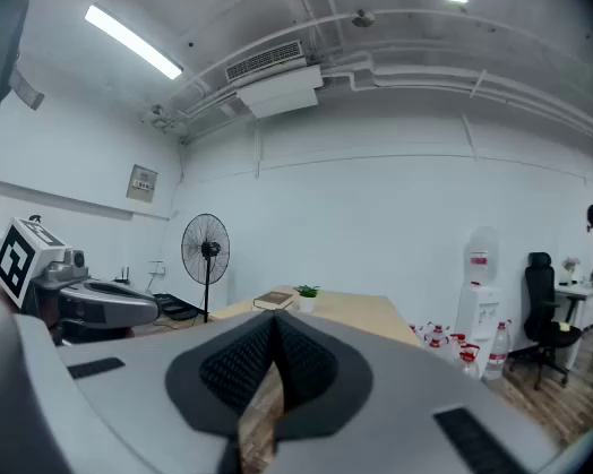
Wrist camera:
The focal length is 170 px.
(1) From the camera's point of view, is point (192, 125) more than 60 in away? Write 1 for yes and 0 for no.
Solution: 1
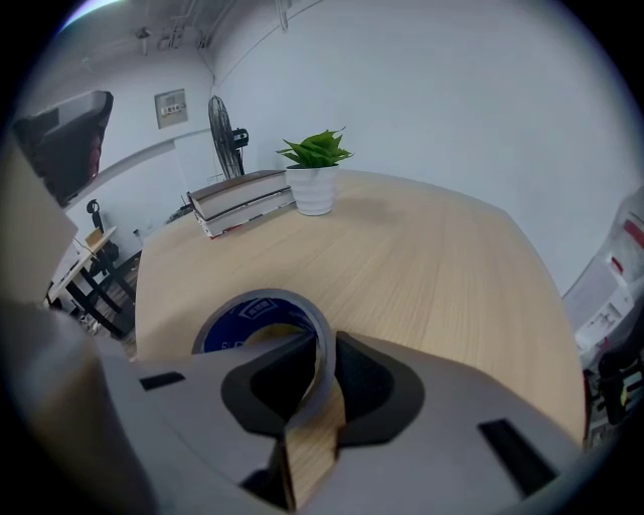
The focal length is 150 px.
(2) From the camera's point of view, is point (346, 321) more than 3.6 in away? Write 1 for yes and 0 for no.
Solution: 1
